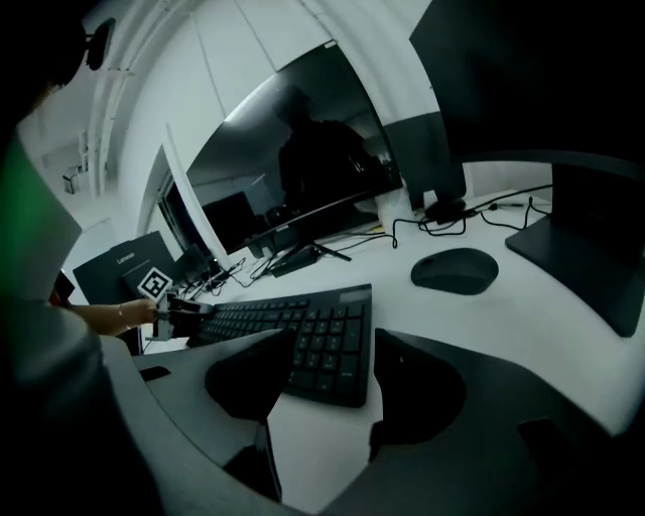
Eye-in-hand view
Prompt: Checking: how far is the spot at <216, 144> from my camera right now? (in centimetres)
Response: 32.2

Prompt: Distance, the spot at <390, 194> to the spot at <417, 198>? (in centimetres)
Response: 14.2

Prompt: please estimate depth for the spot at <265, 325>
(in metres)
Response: 0.201

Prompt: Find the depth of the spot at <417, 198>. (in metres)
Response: 0.376

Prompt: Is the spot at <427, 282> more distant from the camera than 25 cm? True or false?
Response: false

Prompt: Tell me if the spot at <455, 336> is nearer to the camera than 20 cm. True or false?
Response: true

